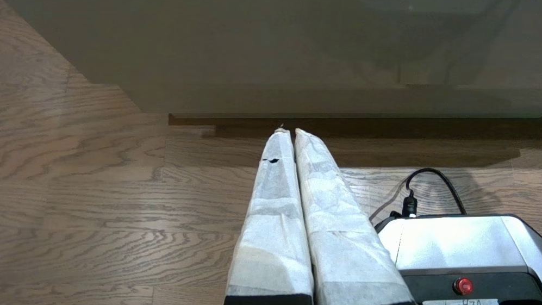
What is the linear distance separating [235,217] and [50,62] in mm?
717

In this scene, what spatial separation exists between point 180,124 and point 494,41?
28.80 inches

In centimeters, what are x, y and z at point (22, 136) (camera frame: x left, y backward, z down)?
(69.6, -95.6, -4.5)

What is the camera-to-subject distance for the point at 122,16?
510 millimetres

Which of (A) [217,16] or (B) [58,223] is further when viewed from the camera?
(B) [58,223]

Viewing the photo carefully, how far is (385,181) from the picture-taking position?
0.931 metres

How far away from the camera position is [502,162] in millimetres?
948

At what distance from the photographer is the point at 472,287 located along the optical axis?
62.8 cm

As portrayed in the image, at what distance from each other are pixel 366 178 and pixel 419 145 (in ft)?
0.576

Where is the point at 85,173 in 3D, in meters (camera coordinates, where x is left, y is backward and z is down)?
(0.500, -0.928, 0.057)

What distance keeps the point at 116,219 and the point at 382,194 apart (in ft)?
2.277

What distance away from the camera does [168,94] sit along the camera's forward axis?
768 mm

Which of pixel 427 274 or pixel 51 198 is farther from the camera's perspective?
pixel 51 198

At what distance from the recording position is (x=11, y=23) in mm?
1049

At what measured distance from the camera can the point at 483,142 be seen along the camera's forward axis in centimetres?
96.6

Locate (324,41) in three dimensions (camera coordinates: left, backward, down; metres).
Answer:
(-0.084, -0.578, -0.180)

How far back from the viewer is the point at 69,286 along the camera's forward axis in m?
0.849

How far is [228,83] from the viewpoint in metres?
0.725

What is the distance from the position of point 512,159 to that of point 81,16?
104.2cm

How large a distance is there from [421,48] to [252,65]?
29.1 cm

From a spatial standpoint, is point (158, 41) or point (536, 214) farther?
point (536, 214)

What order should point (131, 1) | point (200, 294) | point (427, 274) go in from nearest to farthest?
point (131, 1) → point (427, 274) → point (200, 294)

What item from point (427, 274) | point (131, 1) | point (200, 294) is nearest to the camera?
point (131, 1)
